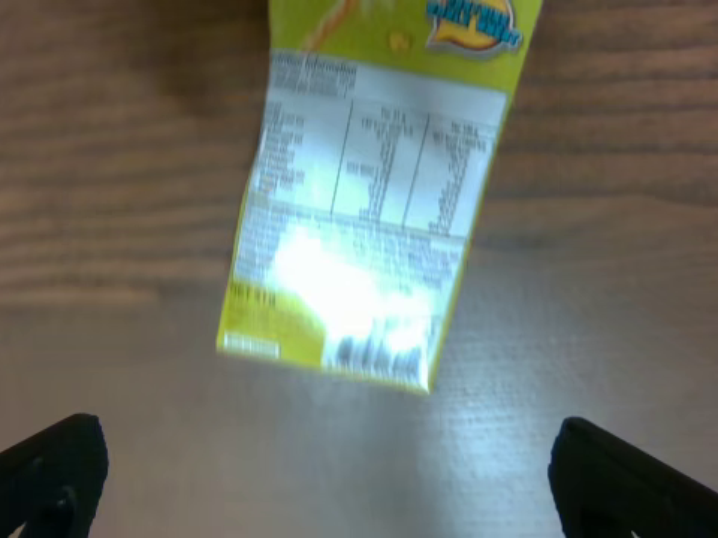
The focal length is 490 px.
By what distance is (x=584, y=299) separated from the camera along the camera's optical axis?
195 mm

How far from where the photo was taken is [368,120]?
141 millimetres

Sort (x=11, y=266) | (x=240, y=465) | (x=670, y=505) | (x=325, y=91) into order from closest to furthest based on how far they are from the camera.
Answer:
1. (x=670, y=505)
2. (x=325, y=91)
3. (x=11, y=266)
4. (x=240, y=465)

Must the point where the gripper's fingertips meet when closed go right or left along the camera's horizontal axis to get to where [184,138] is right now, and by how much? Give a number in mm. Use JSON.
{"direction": "left", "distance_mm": 57}

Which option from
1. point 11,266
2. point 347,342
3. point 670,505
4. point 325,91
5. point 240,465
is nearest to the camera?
point 670,505

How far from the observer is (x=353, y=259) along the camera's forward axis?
15.5 centimetres

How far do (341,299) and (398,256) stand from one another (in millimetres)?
23

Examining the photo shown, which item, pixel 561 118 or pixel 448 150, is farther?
pixel 561 118

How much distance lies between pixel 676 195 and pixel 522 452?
121mm

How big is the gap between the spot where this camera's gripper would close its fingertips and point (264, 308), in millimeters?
75

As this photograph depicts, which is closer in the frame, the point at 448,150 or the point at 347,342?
the point at 448,150

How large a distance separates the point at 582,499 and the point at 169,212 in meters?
0.16

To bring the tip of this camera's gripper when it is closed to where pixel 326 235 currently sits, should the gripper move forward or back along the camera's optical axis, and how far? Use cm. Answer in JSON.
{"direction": "forward", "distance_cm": 5.8}

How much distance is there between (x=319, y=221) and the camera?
151 mm

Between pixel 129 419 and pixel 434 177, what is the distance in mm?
176

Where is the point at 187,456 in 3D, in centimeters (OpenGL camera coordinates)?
(-8.1, -8.9, -22.3)

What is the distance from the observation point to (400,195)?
149 mm

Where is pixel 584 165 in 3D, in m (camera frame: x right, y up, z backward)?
(0.079, 0.037, -0.178)

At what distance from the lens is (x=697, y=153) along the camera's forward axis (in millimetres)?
177

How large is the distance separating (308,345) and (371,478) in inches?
3.71

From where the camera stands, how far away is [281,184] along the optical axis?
147 millimetres

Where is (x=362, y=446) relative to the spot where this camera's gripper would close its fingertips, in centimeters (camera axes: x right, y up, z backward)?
(0.9, -4.6, -12.4)

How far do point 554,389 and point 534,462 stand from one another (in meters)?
0.04

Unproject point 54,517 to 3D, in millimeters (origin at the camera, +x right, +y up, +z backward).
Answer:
(-52, -42, -78)

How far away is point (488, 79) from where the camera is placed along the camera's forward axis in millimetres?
141

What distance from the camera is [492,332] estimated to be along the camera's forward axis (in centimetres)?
20.0
